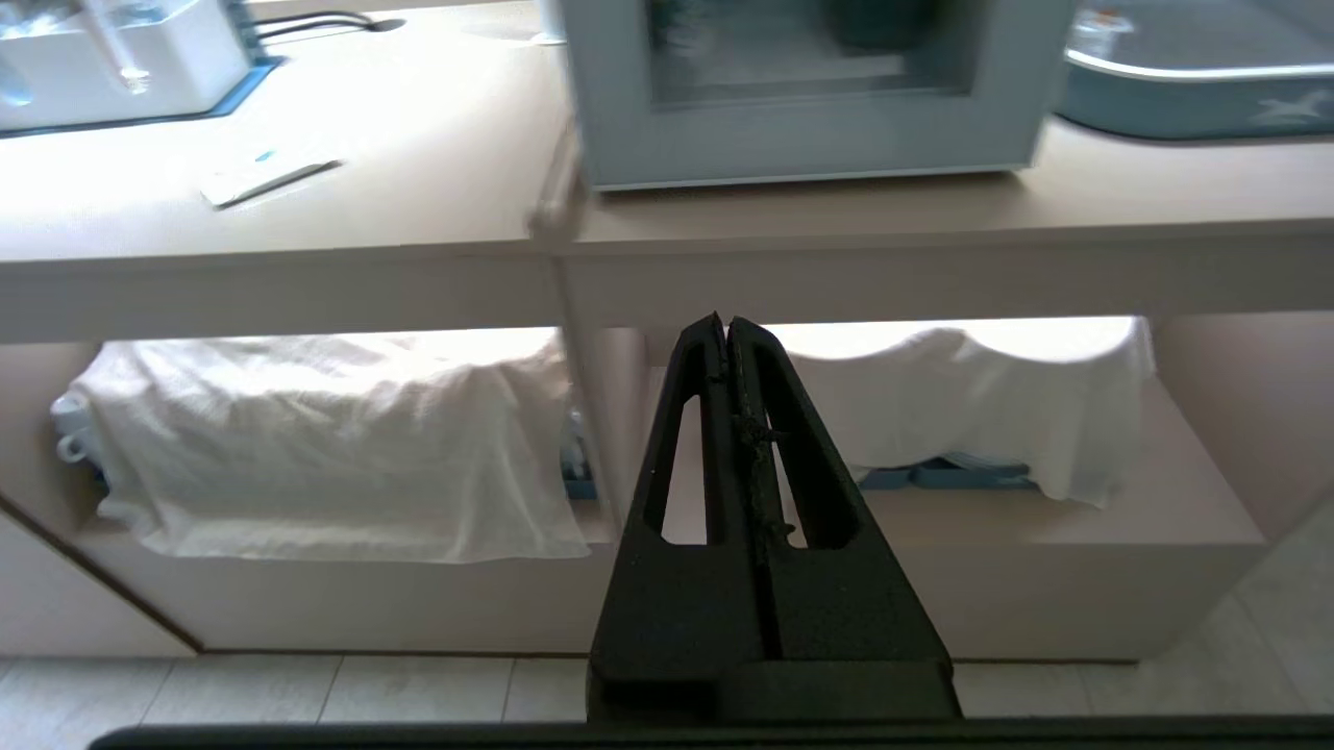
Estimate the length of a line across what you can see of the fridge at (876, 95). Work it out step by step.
Actual size: about 38.4 cm
Edge pixels: (575, 95), (1055, 95)
Size in pixels = 1055 - 575 = 480 px
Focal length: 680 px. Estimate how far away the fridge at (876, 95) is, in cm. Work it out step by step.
Depth = focal length * actual size / size in pixels = 680 * 38.4 / 480 = 54.4 cm
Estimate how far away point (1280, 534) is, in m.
0.86
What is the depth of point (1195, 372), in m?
1.00
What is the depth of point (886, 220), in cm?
56.3
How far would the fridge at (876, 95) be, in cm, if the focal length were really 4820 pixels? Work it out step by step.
Depth = focal length * actual size / size in pixels = 4820 * 38.4 / 480 = 385.6 cm
